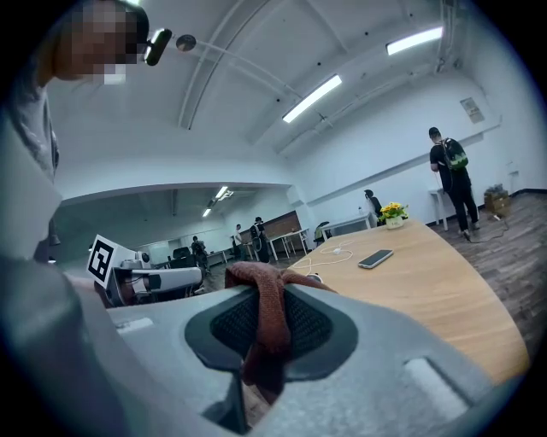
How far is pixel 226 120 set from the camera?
2198mm

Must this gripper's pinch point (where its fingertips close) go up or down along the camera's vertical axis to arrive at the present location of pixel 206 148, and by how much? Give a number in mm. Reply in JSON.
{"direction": "up", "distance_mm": 1422}

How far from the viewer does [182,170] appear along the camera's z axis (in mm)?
1756

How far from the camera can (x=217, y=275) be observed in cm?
395.1

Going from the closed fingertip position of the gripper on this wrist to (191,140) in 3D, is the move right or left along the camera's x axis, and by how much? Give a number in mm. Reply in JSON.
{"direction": "left", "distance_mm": 1586}

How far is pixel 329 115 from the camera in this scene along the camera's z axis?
231.7cm

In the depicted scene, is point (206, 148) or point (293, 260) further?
point (293, 260)

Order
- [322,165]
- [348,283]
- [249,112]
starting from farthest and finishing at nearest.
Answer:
1. [322,165]
2. [249,112]
3. [348,283]

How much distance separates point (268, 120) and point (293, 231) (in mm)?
3201

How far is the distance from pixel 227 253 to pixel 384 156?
6.32 m

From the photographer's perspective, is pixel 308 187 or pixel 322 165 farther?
pixel 308 187

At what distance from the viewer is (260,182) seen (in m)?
2.82

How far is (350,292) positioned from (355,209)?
10.323ft

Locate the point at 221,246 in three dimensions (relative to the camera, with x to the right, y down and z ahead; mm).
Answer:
(-2391, 1205, 5354)

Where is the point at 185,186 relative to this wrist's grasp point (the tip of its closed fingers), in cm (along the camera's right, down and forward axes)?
(-151.4, -59.7, 175.1)

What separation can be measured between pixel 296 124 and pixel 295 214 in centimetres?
255.8

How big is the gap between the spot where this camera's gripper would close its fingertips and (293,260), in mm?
3466

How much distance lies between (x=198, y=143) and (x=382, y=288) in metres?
2.97

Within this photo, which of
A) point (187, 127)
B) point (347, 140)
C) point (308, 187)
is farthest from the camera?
point (308, 187)

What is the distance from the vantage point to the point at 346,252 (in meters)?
0.68

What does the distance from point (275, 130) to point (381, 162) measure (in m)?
2.56

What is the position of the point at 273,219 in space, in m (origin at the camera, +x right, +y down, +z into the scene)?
(-0.112, 0.032, 4.676)

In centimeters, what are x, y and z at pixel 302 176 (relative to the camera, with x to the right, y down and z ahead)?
(78.0, -124.4, 359.7)

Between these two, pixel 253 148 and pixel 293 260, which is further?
pixel 293 260

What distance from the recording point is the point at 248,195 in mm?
5273

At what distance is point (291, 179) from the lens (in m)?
3.60

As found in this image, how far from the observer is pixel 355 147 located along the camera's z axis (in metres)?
2.52
